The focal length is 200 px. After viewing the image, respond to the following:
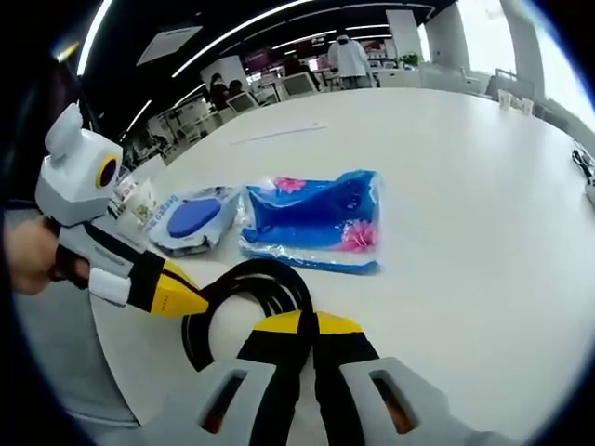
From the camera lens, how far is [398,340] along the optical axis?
0.096m

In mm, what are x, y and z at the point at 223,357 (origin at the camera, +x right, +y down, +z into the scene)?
(-60, 97, 112)

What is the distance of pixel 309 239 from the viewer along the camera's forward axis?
0.550ft

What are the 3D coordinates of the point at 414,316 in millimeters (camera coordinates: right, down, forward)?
(69, 58, 103)

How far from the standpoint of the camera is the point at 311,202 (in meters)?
0.167

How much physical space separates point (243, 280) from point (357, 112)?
0.467 m

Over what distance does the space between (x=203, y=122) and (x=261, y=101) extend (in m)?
1.723

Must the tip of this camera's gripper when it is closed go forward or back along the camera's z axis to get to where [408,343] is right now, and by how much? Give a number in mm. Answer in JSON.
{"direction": "back", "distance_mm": 36}

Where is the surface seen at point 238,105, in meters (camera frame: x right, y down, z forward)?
(-0.992, -1.780, 2.379)

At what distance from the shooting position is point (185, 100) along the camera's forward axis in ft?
12.916

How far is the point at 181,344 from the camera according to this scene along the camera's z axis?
124 millimetres

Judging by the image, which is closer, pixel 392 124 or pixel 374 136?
pixel 374 136

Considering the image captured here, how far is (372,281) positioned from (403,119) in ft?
1.225

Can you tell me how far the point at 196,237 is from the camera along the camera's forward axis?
0.203 m

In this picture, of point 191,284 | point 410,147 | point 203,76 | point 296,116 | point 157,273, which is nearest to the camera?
point 157,273

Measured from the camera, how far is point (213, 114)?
3.203m

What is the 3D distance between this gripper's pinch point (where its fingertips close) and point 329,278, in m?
0.023

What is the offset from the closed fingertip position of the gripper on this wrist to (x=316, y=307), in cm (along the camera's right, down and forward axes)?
(-0.4, 0.1, 0.0)

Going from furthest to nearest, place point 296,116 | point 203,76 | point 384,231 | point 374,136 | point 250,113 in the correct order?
point 203,76 → point 250,113 → point 296,116 → point 374,136 → point 384,231

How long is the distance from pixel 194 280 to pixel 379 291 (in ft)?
0.571

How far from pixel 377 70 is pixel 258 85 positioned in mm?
2007

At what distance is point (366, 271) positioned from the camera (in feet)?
0.448

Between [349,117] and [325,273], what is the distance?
0.401 metres

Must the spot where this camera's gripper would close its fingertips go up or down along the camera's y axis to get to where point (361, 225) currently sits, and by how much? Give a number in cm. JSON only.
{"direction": "up", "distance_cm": 5.6}

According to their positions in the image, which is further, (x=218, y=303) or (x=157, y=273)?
(x=218, y=303)

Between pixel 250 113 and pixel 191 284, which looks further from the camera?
pixel 250 113

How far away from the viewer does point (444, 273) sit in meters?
0.114
